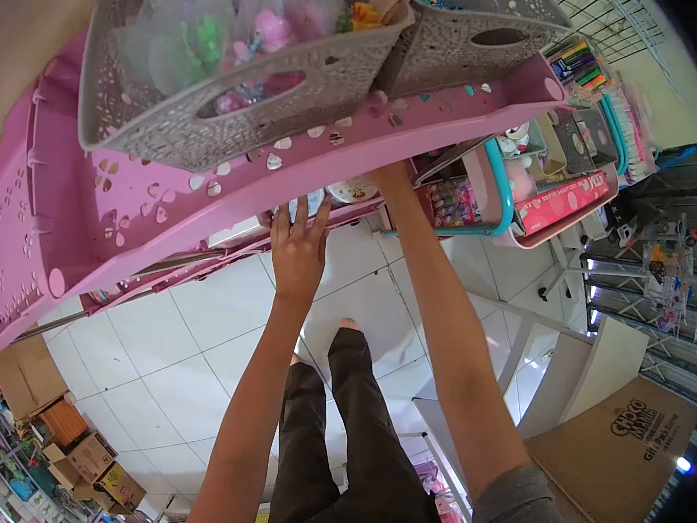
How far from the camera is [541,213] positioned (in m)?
0.32

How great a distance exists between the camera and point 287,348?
299 millimetres

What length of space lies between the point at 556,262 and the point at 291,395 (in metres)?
1.29

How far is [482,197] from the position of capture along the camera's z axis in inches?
13.17

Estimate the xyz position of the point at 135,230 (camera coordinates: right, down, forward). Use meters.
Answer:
(-0.119, -0.017, 0.122)

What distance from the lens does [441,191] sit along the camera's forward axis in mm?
568

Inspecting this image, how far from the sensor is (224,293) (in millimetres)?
1224

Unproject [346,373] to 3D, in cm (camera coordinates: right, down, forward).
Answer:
(0.0, 35.0, 81.9)

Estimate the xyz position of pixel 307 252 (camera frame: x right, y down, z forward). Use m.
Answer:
(-0.049, -0.011, 0.331)

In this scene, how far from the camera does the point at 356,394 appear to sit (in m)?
0.68

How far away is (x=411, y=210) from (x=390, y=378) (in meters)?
0.79

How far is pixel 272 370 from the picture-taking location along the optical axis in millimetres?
281

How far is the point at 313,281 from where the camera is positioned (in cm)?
33.0

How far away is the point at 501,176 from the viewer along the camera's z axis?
0.875 ft
